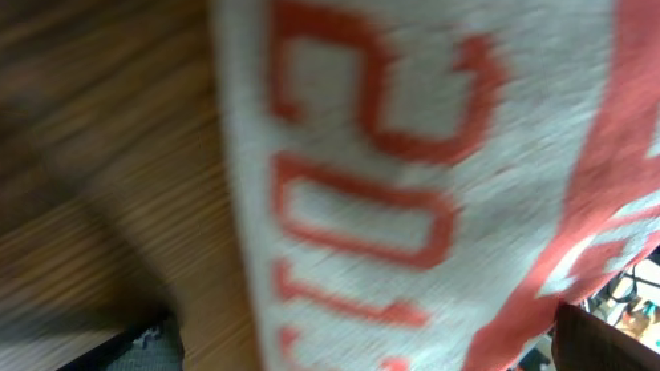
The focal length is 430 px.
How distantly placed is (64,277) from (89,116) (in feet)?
0.10

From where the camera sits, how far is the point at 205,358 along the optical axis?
0.12m

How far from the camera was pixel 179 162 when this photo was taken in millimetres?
82

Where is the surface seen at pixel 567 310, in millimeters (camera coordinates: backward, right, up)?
(-86, 50, -26)

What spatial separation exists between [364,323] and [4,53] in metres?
0.07

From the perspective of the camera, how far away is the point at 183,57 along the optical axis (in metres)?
0.07

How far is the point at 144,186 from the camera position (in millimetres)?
81

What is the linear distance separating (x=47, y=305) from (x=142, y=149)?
0.111 ft

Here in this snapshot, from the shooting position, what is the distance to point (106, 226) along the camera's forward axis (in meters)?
0.08

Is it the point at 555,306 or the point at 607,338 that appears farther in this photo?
the point at 555,306

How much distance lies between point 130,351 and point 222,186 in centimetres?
3.4

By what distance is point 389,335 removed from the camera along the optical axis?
0.08 meters

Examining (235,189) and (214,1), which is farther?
(235,189)

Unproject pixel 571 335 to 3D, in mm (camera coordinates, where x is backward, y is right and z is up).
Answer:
(-83, 49, -31)

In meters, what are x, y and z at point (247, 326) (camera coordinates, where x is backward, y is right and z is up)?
(-0.120, -0.022, -0.038)

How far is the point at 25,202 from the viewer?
71mm

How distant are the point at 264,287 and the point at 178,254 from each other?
0.02 metres

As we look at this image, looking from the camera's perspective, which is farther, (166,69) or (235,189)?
(235,189)

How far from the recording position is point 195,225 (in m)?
0.09

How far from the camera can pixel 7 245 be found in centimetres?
7.4
